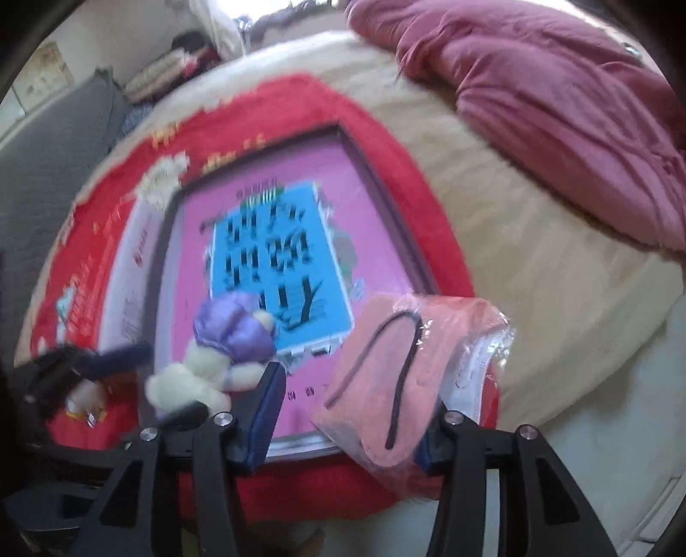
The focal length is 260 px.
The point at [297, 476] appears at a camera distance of 14.3 cm.
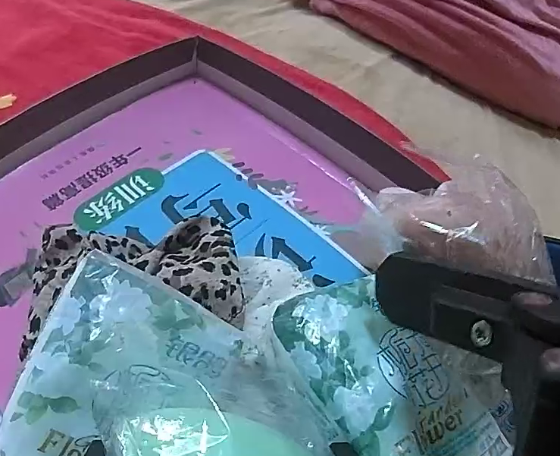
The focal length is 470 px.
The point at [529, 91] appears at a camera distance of 35.4 cm.
